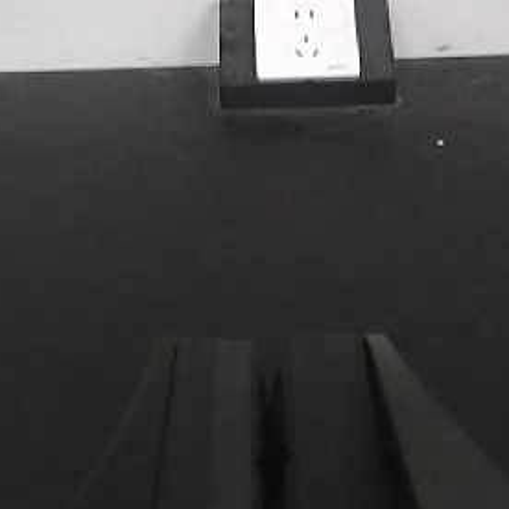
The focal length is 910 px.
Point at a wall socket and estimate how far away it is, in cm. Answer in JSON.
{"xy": [305, 32], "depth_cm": 75.7}
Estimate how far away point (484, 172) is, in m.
0.660
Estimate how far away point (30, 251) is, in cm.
59.5
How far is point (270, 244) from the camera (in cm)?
59.4
